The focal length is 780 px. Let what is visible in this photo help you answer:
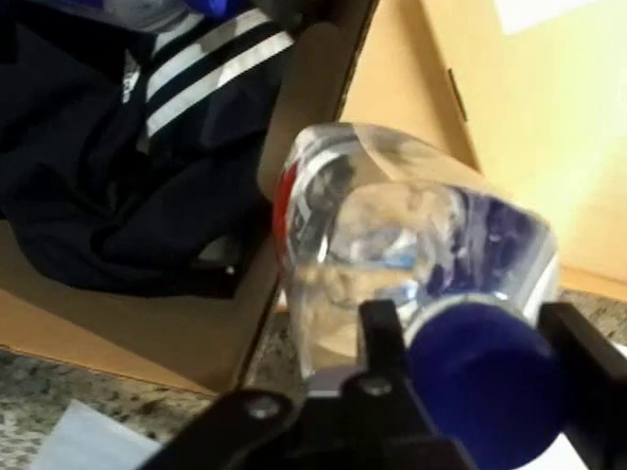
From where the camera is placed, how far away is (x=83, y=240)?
50.0 cm

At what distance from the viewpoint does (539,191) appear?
2.234 ft

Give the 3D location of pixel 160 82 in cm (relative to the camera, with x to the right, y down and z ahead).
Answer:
(-9.1, -9.1, 47.5)

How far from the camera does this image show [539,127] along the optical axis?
632 mm

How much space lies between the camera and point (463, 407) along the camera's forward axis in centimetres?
14.8

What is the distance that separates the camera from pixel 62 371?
22.15 inches

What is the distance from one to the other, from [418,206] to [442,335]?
0.05 m

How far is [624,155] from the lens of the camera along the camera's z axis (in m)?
0.68

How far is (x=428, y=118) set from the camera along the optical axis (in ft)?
2.15

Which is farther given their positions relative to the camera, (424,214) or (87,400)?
(87,400)

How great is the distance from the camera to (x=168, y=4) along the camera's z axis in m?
0.44

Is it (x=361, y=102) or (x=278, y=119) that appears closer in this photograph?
(x=278, y=119)

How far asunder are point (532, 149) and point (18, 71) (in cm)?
39.0

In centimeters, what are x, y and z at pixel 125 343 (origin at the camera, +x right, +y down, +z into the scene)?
(-11.0, 6.4, 45.5)

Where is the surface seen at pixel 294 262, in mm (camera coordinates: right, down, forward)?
(-5, 8, 210)

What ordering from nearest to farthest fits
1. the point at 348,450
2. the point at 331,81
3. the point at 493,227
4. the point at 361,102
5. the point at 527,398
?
the point at 348,450, the point at 527,398, the point at 493,227, the point at 331,81, the point at 361,102

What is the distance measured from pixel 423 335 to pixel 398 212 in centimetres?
4.8

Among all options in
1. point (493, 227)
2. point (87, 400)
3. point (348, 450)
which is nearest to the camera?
point (348, 450)

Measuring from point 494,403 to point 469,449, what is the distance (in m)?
0.01

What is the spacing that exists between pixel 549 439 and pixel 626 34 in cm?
53.4

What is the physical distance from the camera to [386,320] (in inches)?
6.09

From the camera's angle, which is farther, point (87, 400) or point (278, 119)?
point (87, 400)

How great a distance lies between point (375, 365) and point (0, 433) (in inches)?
19.75
